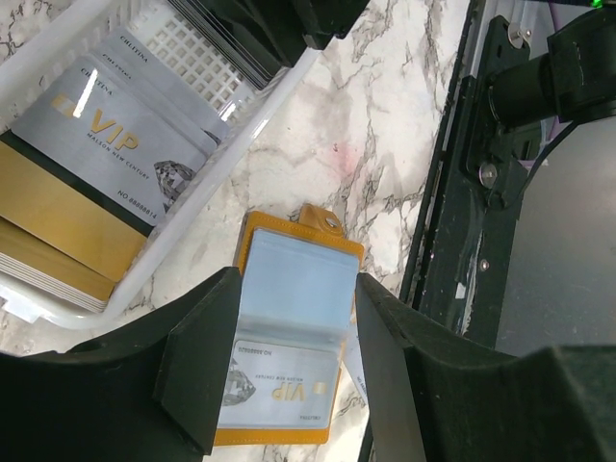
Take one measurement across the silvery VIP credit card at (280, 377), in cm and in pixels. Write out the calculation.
Real size: about 5.6 cm
Edge pixels: (274, 427), (285, 346)
Size in the image = sqrt((285 - 274)^2 + (427 - 346)^2) = 82 px
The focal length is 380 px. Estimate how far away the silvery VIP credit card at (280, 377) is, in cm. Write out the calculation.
Depth = focal length * real size / size in the image = 380 * 5.6 / 82 = 26.0 cm
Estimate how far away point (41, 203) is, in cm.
19.1
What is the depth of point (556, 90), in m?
0.341
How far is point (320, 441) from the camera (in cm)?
28.4
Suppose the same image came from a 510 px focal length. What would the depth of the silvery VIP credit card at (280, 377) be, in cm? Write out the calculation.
Depth = focal length * real size / size in the image = 510 * 5.6 / 82 = 34.8 cm
